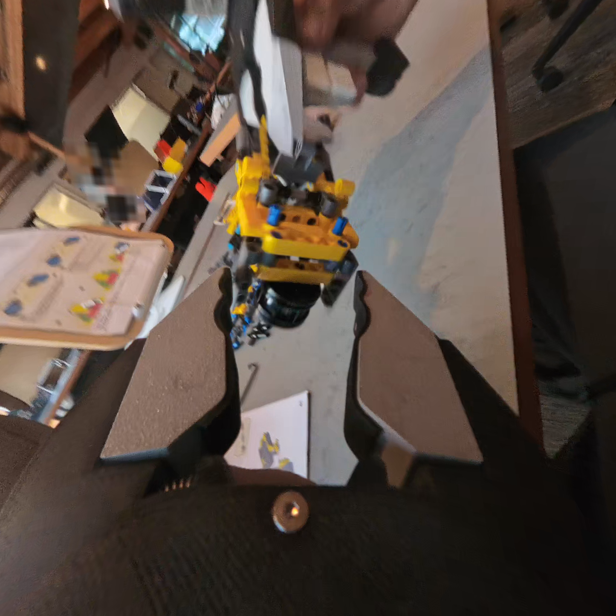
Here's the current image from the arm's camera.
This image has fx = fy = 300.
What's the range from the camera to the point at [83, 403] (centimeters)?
6.9 cm
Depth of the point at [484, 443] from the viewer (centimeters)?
6.7 cm
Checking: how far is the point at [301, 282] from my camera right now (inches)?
5.5 in
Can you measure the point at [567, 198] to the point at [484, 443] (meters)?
0.278 m
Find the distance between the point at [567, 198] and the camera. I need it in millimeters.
252 mm
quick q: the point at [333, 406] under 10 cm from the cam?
no
